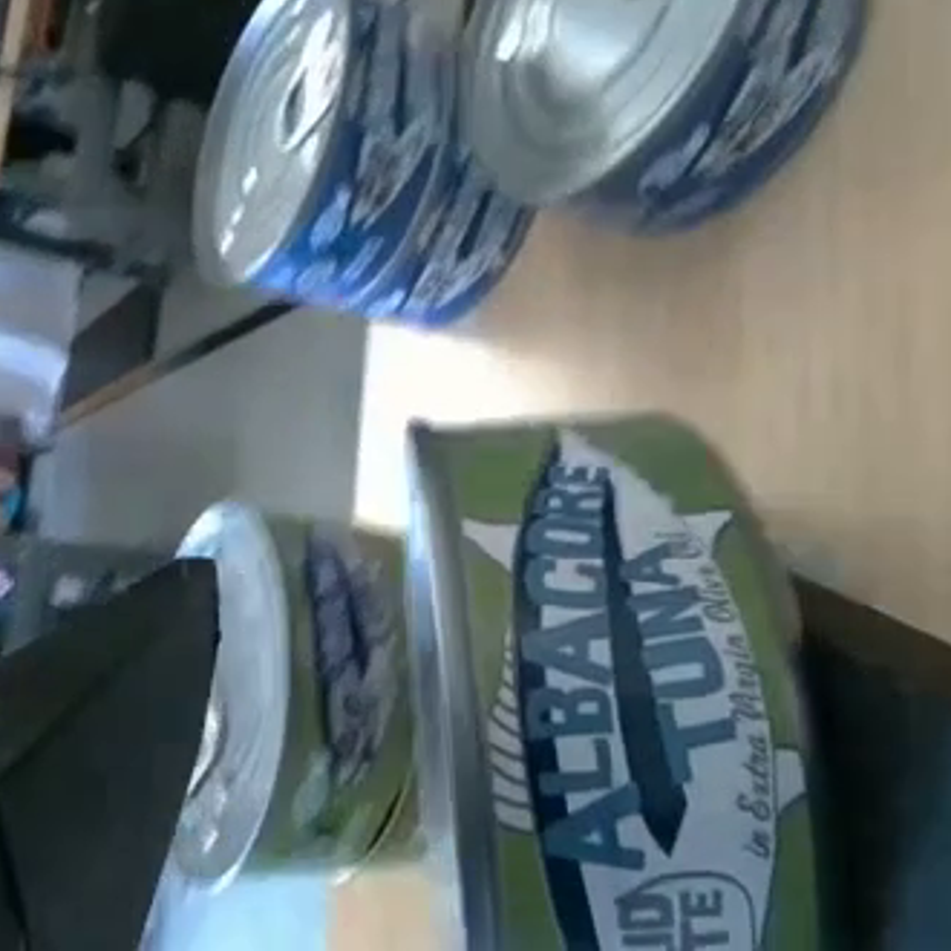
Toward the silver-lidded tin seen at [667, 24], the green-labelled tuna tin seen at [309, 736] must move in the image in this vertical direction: up.
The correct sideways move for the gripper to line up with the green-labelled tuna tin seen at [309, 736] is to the left.
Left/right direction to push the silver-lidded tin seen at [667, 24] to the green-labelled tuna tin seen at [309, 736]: left.
